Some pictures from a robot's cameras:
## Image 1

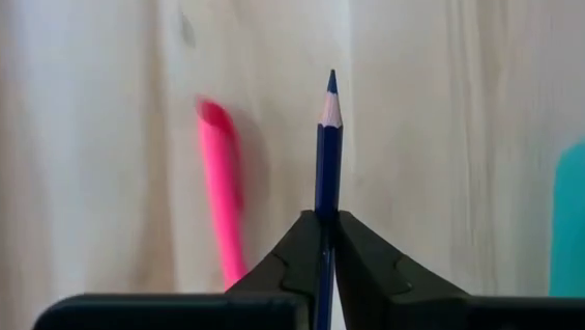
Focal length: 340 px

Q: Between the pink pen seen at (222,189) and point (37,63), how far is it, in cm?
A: roughly 10.1 cm
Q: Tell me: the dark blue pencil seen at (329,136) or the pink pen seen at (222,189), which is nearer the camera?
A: the dark blue pencil
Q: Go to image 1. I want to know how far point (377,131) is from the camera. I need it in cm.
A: roughly 15.9 cm
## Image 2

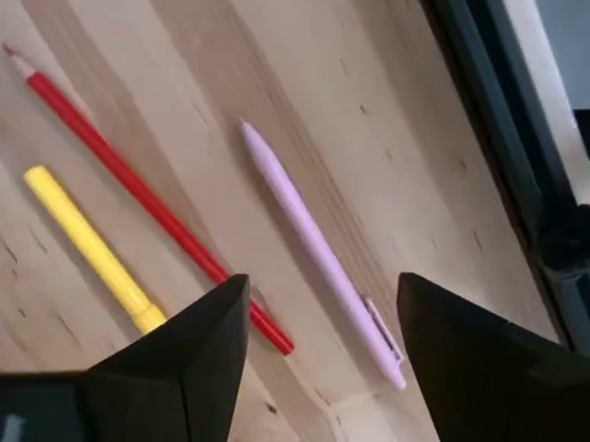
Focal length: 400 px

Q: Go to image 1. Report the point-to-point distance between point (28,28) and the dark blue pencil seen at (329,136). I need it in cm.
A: roughly 15.2 cm
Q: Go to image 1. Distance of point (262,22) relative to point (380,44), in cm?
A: roughly 5.6 cm
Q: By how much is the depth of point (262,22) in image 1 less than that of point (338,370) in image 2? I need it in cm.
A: 4.3 cm
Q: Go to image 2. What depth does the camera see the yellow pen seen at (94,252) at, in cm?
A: roughly 16.9 cm
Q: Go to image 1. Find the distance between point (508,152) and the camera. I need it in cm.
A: roughly 16.1 cm
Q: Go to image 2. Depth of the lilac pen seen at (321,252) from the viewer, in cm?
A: roughly 18.2 cm
